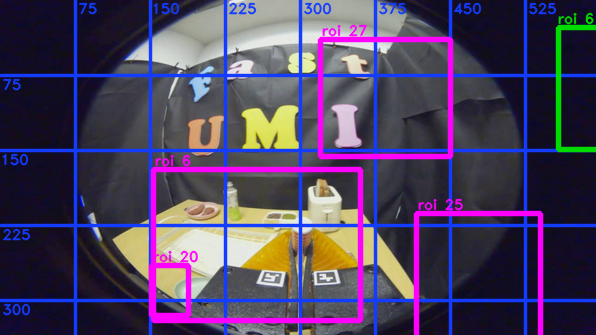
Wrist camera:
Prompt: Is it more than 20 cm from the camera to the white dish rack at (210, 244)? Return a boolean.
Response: true

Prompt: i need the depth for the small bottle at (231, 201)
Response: The z-distance from the camera to the small bottle at (231, 201) is 62.6 cm.

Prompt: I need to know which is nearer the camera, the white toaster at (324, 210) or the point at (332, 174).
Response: Of the point at (332, 174) and the white toaster at (324, 210), the one nearer the lens is the white toaster at (324, 210).

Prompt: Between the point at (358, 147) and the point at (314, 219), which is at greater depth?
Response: Between the point at (358, 147) and the point at (314, 219), the greater distance from the camera belongs to the point at (358, 147).

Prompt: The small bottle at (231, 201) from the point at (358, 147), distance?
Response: The 3D distance between the small bottle at (231, 201) and the point at (358, 147) comes to 72.2 cm.

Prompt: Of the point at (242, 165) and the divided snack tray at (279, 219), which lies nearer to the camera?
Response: Depth-wise, of the point at (242, 165) and the divided snack tray at (279, 219), the nearer is the divided snack tray at (279, 219).

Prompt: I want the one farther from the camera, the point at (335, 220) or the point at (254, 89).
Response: Seen from the camera, of the point at (335, 220) and the point at (254, 89) the further one is the point at (254, 89).

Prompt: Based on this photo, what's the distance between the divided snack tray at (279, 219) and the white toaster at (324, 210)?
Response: As the crow flies, the divided snack tray at (279, 219) to the white toaster at (324, 210) is 23.5 cm.

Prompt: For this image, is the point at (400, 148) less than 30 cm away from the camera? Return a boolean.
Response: false

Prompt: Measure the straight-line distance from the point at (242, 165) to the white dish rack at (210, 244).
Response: The 3D distance between the point at (242, 165) and the white dish rack at (210, 244) comes to 54.6 cm.

